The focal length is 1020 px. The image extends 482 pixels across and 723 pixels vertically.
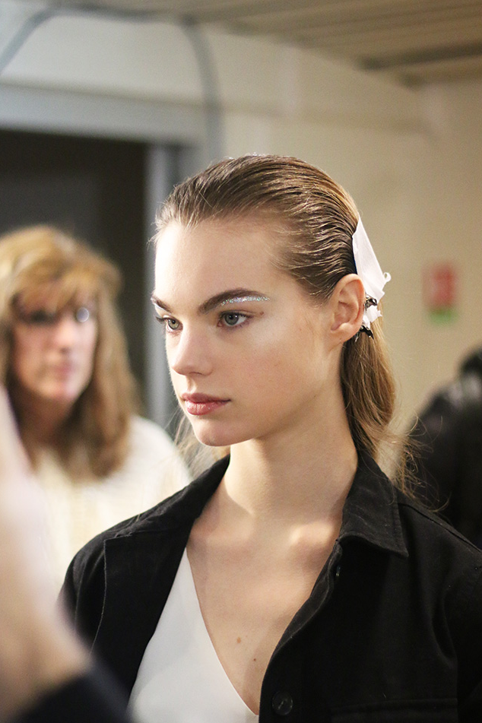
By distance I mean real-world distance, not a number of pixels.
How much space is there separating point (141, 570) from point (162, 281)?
36cm

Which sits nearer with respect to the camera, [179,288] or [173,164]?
[179,288]

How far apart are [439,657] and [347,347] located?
401mm

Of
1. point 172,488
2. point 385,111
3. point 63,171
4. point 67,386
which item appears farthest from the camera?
point 385,111

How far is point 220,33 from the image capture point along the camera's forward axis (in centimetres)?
301

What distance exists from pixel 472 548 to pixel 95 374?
144cm

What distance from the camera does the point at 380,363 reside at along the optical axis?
4.46ft

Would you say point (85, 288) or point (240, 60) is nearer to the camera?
point (85, 288)

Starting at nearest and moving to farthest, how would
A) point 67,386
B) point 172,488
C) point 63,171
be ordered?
1. point 172,488
2. point 67,386
3. point 63,171

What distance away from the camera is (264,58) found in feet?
10.3

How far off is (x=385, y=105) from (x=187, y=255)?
2687mm

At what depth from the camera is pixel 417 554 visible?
1219 millimetres

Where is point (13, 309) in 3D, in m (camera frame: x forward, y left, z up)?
(2.36, 0.52, 0.12)

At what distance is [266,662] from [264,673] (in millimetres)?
12

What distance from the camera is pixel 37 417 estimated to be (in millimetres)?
2413

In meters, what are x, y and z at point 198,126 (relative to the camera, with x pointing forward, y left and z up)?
(3.19, 0.14, 0.74)

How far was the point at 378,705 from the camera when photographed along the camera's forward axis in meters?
1.15

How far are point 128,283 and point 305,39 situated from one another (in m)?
0.92

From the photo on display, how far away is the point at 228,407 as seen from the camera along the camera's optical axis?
1.18m

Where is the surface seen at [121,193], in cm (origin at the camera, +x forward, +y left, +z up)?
(323, 38, 53)

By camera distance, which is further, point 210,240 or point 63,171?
point 63,171

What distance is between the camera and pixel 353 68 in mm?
3429

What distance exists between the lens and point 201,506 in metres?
1.35
